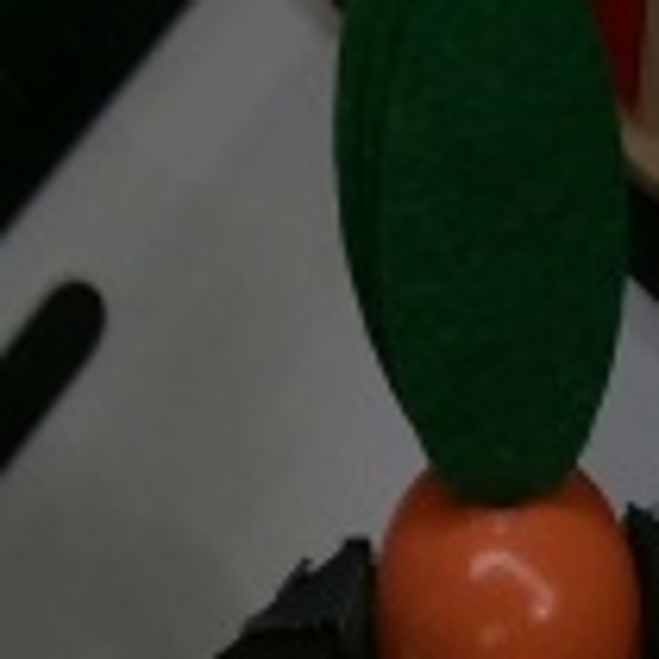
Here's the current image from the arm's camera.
[request] What depth would a depth sensor at the camera report for the point at column 298, row 65?
[reply] Roughly 32.6 cm
[request] How far does the point at column 448, row 605 lie from the point of view of this shot?
[reply] Roughly 11.5 cm
[request] The point at column 197, row 423 is how far from the camera?
[reply] Roughly 29.0 cm
[request] 58 cm — is the point at column 285, row 203 closer than that to the camera?
[reply] Yep
[request] Quick check: how far is the point at column 197, row 423 from the point at column 448, row 605?
[reply] Roughly 18.2 cm
[request] Depth estimate for the point at column 197, row 593, please.
[reply] Roughly 27.2 cm
[request] Can you tell if the point at column 53, row 360 is more than 50 cm away from the camera?
[reply] Nope
